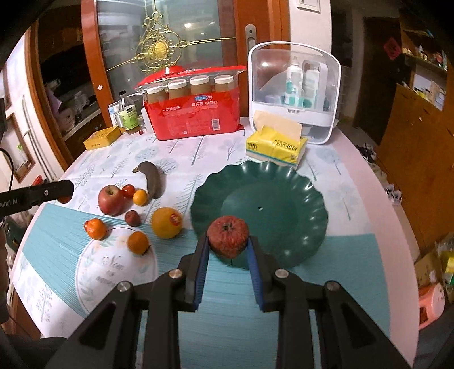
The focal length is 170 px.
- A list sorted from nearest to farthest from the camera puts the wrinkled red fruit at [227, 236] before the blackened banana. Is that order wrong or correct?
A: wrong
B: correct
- B
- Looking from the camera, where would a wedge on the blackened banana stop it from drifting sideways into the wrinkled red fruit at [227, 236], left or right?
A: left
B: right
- B
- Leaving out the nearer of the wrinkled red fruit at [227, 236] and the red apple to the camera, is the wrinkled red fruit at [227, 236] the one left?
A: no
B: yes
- A
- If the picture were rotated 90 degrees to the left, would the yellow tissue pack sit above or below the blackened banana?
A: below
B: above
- B
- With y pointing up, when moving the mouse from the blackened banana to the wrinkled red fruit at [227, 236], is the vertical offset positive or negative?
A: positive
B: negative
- B
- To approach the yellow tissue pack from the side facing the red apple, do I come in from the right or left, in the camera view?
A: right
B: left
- B
